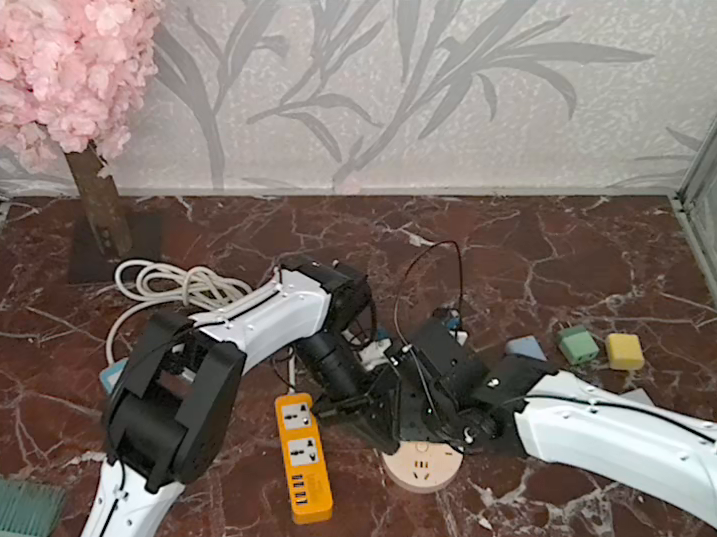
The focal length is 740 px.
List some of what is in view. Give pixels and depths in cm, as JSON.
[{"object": "white cable of blue strip", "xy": [150, 283], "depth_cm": 109.8}, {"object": "green dustpan brush", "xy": [2, 528], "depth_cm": 87.5}]
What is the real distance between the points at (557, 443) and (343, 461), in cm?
39.6
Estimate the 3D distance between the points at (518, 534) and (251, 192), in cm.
66.4
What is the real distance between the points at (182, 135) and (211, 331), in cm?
61.3
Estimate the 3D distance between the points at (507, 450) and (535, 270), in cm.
54.6
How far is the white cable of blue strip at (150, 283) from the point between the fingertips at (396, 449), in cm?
44.2
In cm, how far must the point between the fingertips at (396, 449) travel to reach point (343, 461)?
7.5
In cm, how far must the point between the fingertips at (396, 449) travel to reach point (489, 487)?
12.8
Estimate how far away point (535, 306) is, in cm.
108.9
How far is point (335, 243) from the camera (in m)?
1.167
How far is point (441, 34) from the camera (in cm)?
105.2
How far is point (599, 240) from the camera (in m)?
1.174
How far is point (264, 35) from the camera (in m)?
1.044
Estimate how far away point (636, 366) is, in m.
1.016
